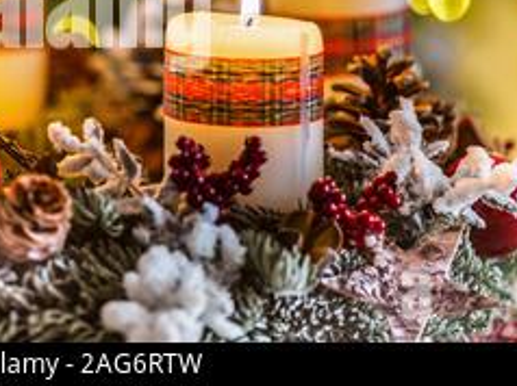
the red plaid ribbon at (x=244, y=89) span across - 2.4 centimetres
